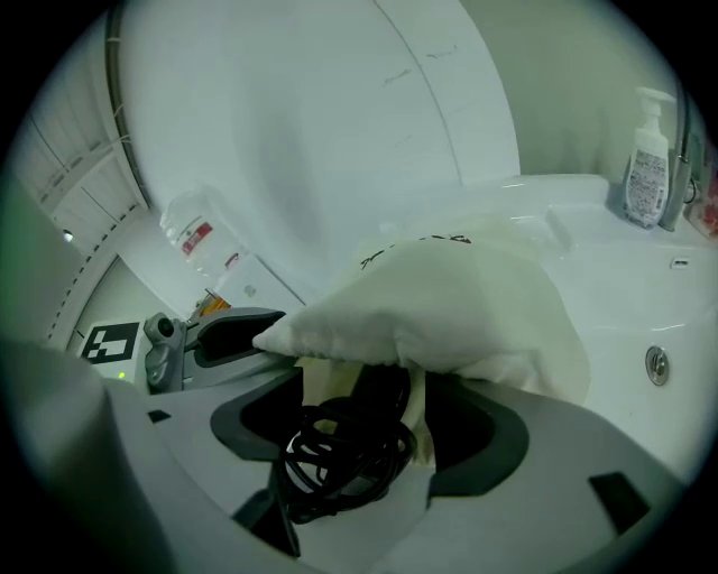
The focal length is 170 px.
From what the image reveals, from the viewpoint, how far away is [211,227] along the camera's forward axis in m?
0.678

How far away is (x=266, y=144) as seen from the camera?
0.989 feet

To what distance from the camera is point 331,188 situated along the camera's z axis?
1.118 feet

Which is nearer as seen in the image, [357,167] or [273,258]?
[357,167]

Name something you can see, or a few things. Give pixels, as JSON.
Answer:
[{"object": "black cord", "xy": [337, 454]}]

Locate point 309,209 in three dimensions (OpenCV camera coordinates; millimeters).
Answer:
(-138, -209, 417)

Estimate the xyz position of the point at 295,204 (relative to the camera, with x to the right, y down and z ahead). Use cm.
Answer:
(-18.1, -22.9, 42.5)

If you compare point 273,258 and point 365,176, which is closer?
point 365,176

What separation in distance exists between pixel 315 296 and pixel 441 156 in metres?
0.807

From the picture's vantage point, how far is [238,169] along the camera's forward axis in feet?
1.312

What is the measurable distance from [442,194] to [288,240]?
52.0 centimetres

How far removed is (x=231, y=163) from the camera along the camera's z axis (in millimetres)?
386

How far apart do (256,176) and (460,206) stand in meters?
0.530

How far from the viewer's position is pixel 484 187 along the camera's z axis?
205 millimetres

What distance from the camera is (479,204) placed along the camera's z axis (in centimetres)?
21.1

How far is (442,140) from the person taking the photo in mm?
189

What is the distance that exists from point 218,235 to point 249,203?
0.405 meters

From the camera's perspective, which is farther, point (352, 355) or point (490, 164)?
point (490, 164)
